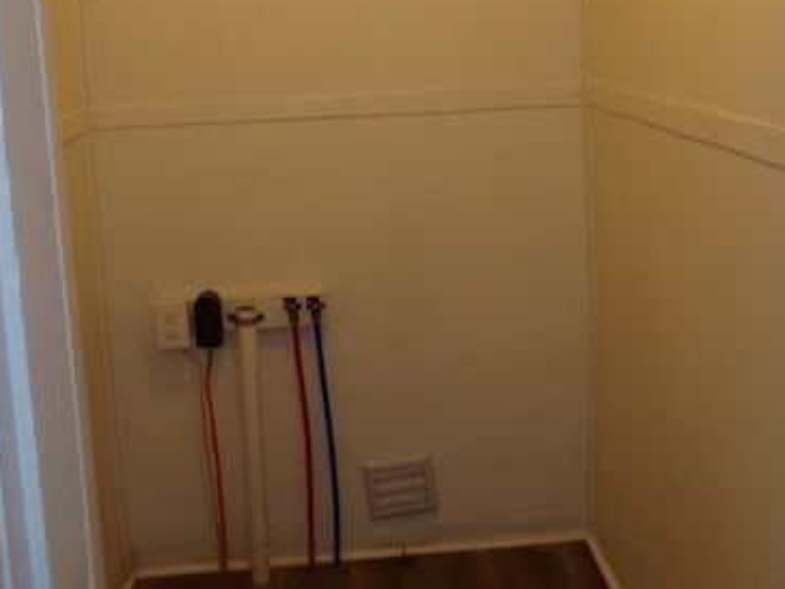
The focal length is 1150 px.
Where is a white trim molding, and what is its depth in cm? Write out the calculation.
Position in the image: (335, 106)
Opposite edges: (89, 119), (581, 93)
Apparent size = sqrt((581 - 89)^2 + (119 - 93)^2) = 493 px
Physical size: about 118.8 cm
Distance from the camera = focal length * physical size / apparent size = 1150 * 118.8 / 493 = 277.1 cm
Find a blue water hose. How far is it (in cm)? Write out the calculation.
Position in the image: (326, 421)
Opposite edges: (315, 296), (341, 564)
Apparent size = sqrt((341 - 315)^2 + (564 - 296)^2) = 269 px
Physical size: about 65.5 cm
Distance from the camera = focal length * physical size / apparent size = 1150 * 65.5 / 269 = 280.0 cm
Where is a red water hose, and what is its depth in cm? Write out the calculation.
Position in the image: (305, 432)
Opposite edges: (294, 300), (313, 564)
Apparent size = sqrt((313 - 294)^2 + (564 - 300)^2) = 265 px
Physical size: about 64.3 cm
Distance from the camera = focal length * physical size / apparent size = 1150 * 64.3 / 265 = 279.0 cm
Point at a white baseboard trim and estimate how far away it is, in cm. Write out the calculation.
Position in the image: (376, 551)
Opposite edges: (130, 581), (587, 533)
Apparent size = sqrt((587 - 130)^2 + (581 - 533)^2) = 460 px
Physical size: about 117.5 cm
Distance from the camera = focal length * physical size / apparent size = 1150 * 117.5 / 460 = 293.8 cm
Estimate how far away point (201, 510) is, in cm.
292.5
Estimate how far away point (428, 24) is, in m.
2.773
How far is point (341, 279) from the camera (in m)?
2.852
